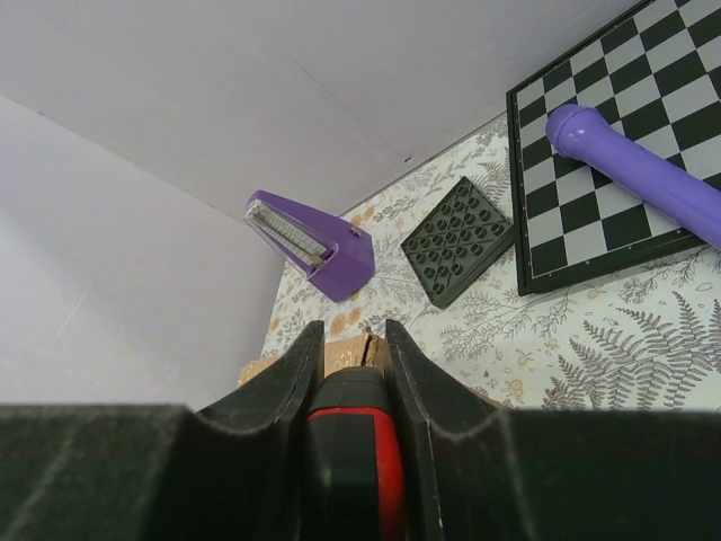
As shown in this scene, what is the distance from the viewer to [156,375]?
2.517ft

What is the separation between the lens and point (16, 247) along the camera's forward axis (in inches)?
27.17

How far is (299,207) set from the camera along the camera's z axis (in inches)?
26.21

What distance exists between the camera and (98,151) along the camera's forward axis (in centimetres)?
82.4

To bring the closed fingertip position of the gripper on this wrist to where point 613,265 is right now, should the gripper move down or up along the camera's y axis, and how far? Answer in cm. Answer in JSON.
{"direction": "up", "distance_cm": 2.8}

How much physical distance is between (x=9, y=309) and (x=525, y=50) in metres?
0.82

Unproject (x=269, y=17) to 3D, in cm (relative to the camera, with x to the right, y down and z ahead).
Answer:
(-12.0, -33.8, 57.6)

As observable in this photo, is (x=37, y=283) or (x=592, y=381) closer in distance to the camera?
(x=592, y=381)

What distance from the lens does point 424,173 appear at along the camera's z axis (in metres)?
0.70

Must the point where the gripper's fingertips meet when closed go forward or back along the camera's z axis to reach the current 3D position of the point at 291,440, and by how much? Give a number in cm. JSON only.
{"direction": "back", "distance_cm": 7.3}

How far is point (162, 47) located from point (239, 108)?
13.4cm

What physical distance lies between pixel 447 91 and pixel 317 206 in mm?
364

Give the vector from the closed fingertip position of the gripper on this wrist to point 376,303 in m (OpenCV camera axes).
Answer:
(0.024, 0.022, 0.494)

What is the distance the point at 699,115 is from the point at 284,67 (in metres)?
0.51

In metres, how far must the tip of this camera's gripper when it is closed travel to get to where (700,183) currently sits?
0.31

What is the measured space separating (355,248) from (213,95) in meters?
0.33

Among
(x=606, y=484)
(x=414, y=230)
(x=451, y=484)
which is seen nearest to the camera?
(x=606, y=484)

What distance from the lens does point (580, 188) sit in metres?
0.43

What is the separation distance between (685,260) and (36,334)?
2.721 feet

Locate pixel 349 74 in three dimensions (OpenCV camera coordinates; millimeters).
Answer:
(-16, -287, 631)

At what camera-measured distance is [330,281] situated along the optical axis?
68.4cm

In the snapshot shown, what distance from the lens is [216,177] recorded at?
86.5 centimetres

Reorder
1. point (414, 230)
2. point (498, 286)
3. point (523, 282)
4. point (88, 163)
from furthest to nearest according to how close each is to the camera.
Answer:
point (88, 163) → point (414, 230) → point (498, 286) → point (523, 282)

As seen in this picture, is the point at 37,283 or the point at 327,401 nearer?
the point at 327,401

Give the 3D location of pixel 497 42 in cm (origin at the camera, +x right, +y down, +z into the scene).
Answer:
(17.3, -29.6, 55.6)

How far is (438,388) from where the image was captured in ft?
0.30

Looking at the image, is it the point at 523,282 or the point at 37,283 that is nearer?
the point at 523,282
